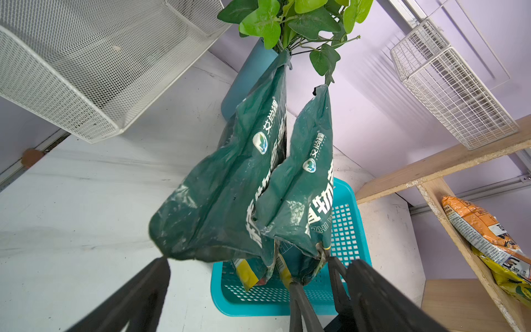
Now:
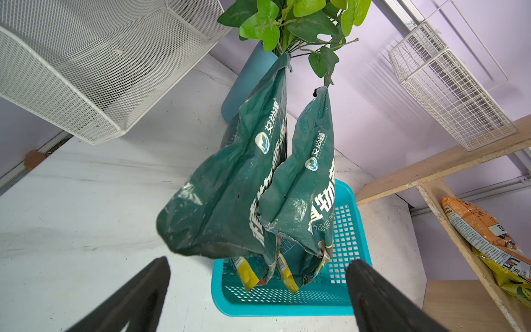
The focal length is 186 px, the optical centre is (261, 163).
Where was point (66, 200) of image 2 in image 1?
[64, 199]
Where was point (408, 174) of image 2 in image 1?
[409, 173]
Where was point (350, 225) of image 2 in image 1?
[350, 224]
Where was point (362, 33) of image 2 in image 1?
[364, 31]
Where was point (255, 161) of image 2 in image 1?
[252, 162]
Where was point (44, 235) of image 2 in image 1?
[42, 234]
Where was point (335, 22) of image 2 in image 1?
[337, 19]
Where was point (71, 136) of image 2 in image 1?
[69, 134]
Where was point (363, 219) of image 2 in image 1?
[362, 218]
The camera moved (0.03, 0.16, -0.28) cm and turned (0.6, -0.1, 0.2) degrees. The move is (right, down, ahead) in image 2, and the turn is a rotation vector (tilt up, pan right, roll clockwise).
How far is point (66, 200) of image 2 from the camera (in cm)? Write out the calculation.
Same point in image 1: (64, 199)
Lens distortion: small
Corrected for the turn = (64, 199) rotated by (-0.6, 0.1, -0.2) degrees = (64, 202)
Parallax in x = 64 − 66 = -2 px, too small to triangulate
Depth by eye ≈ 27.7 cm
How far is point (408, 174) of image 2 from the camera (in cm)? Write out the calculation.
Same point in image 1: (409, 173)
Lens distortion: small
Corrected for the turn = (409, 173) rotated by (-0.6, 0.1, -0.2) degrees = (410, 174)
Parallax in x = 410 − 408 = 2 px, too small to triangulate
Depth by eye ≈ 54.2 cm
